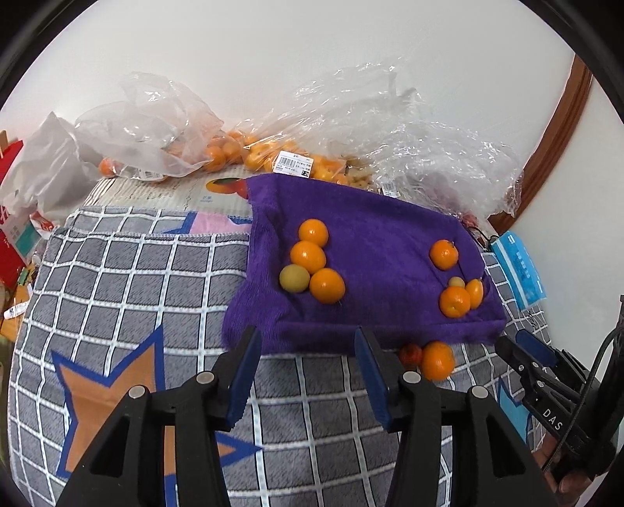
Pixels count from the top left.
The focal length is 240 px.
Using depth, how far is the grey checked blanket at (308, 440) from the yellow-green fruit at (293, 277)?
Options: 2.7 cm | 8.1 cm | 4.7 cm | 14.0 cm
14.0 cm
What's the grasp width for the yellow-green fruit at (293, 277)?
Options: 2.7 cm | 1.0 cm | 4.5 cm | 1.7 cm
2.7 cm
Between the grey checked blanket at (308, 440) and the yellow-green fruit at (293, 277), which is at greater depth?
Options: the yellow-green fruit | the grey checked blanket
the yellow-green fruit
